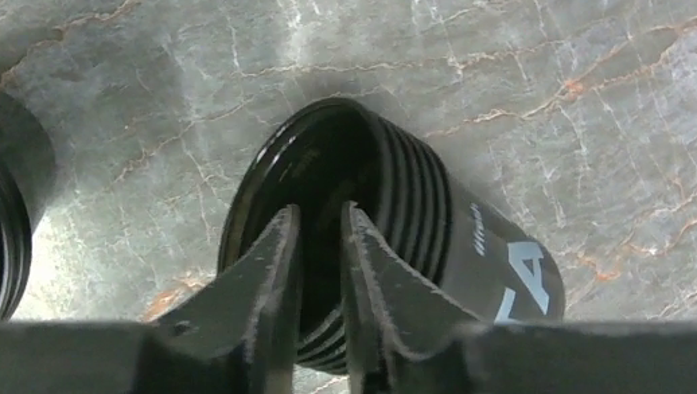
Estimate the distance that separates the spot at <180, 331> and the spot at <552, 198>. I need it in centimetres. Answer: 24.5 cm
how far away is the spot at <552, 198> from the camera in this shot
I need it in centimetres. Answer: 28.7 cm
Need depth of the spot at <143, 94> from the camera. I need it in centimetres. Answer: 23.3 cm
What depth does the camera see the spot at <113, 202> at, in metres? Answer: 0.244 m
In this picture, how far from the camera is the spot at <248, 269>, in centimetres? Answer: 10.1 cm
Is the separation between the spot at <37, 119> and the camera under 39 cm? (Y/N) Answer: Y
